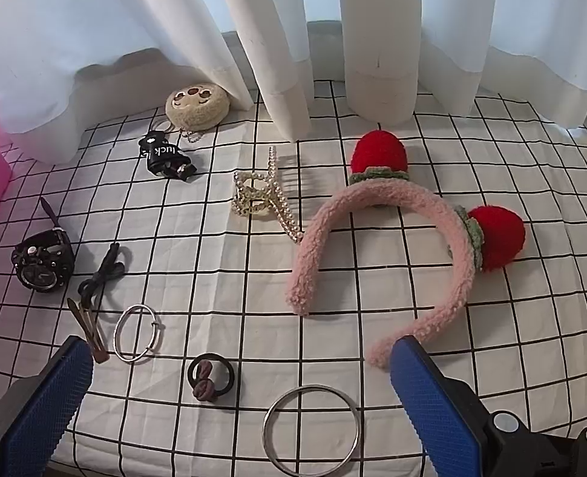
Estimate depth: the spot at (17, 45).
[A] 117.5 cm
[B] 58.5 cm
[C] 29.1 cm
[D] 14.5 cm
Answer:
C
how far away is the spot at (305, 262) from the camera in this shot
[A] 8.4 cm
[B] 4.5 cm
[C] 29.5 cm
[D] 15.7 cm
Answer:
C
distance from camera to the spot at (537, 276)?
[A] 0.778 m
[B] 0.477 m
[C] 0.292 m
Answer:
C
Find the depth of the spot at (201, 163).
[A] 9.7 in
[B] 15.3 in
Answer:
B
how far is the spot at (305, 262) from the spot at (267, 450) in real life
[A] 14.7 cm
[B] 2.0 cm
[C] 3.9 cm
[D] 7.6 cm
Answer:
A
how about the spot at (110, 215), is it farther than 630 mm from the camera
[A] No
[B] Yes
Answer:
A
